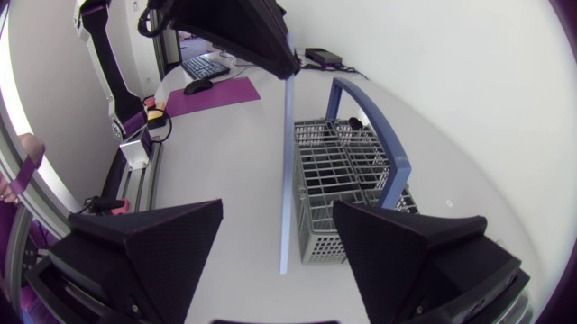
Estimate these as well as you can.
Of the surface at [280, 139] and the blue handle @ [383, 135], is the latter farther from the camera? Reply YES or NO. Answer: NO.
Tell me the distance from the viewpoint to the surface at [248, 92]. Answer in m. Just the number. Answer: 0.733
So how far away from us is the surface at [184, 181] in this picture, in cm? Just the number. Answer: 40.5
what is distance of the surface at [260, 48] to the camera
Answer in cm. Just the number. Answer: 9.8
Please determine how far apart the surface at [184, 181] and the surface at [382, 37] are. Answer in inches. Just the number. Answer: 36.8
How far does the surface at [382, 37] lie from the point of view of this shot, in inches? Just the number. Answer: 28.7
